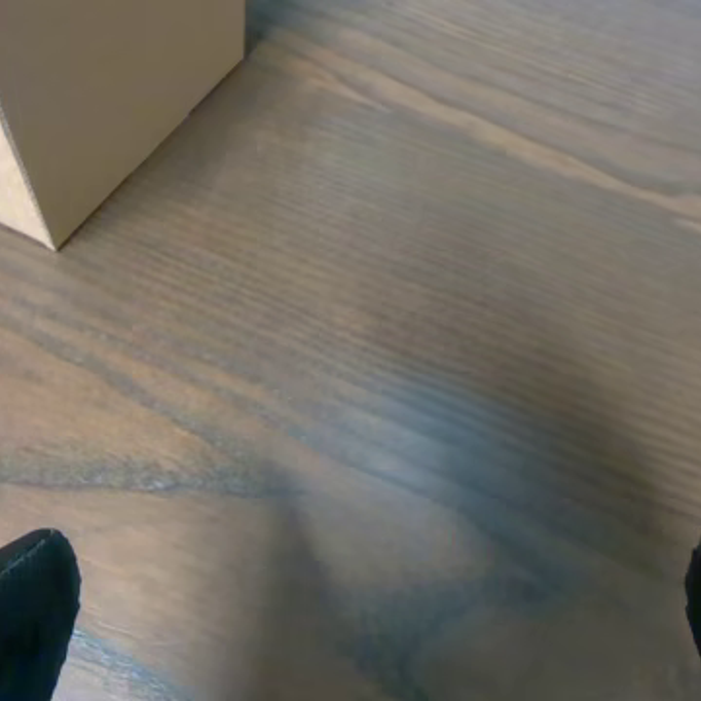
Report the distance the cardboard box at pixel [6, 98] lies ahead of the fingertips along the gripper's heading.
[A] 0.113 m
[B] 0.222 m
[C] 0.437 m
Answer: [A]
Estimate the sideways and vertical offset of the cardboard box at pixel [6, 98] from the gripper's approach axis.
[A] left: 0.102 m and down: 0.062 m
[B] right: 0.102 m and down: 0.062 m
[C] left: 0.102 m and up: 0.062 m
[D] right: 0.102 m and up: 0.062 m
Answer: [C]
